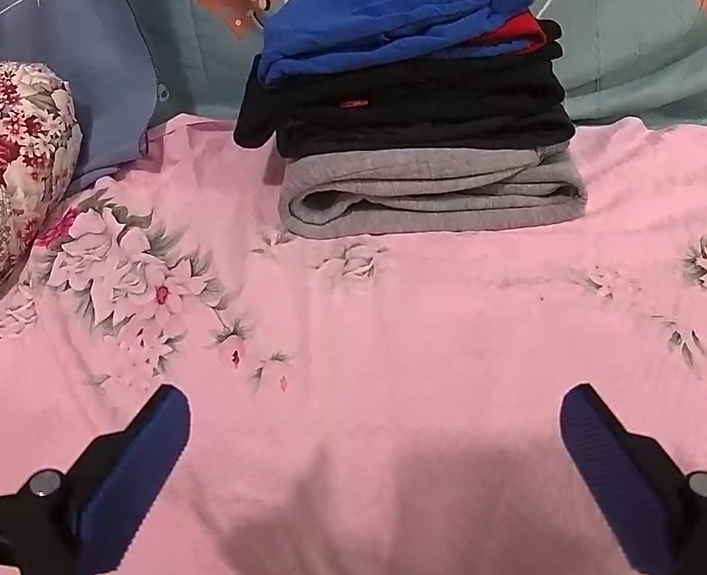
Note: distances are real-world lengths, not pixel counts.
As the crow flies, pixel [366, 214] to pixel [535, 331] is 16.4 cm.
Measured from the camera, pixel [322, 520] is 20.1 cm away.
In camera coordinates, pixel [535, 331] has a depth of 27.7 cm.
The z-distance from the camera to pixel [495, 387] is 25.0 cm.
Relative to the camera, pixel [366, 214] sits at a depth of 36.8 cm.
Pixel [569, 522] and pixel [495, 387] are 9.1 cm apart.
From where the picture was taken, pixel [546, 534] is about 18.1 cm away.
